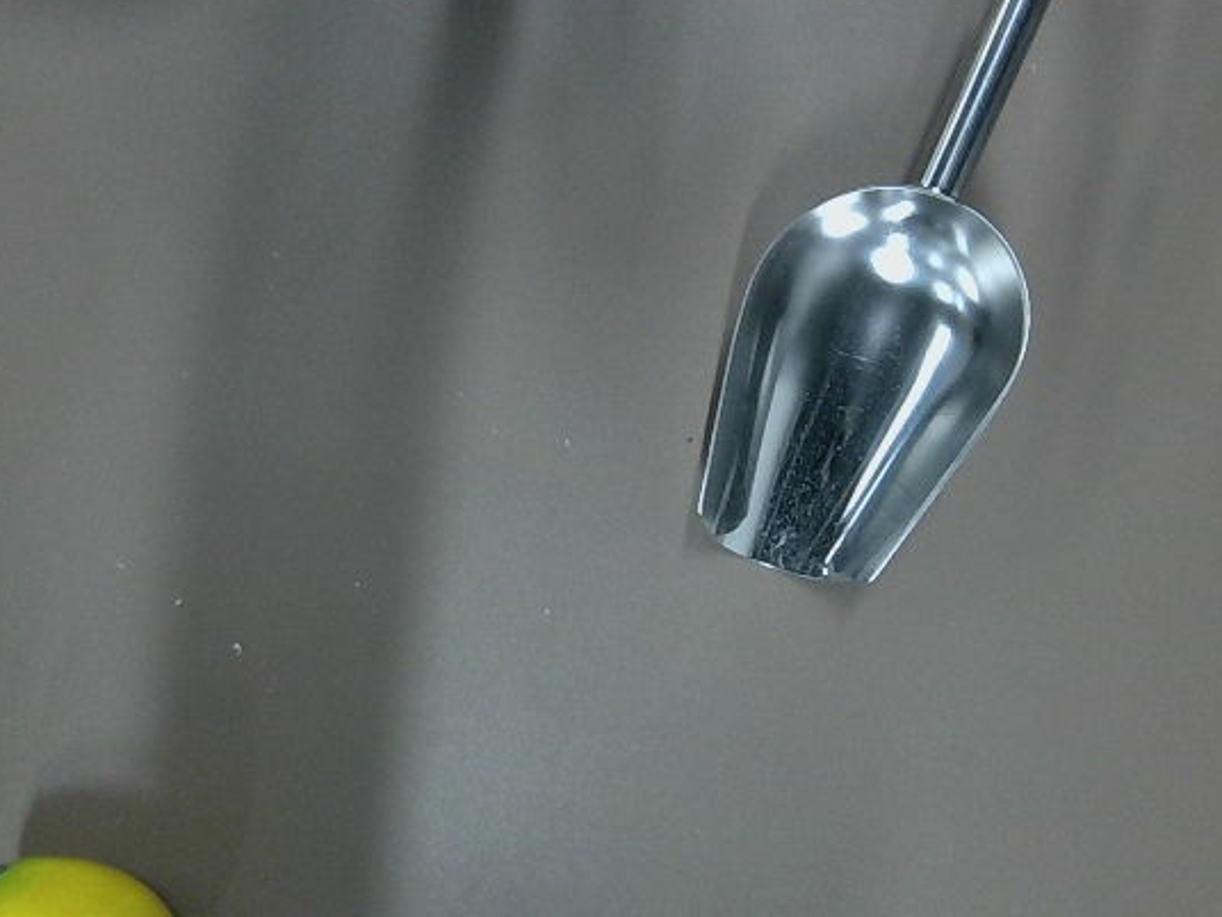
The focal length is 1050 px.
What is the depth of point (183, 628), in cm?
38.4
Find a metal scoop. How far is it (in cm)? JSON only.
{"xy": [876, 356], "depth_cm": 37.2}
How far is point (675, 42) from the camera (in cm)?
38.8
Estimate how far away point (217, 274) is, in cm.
38.0
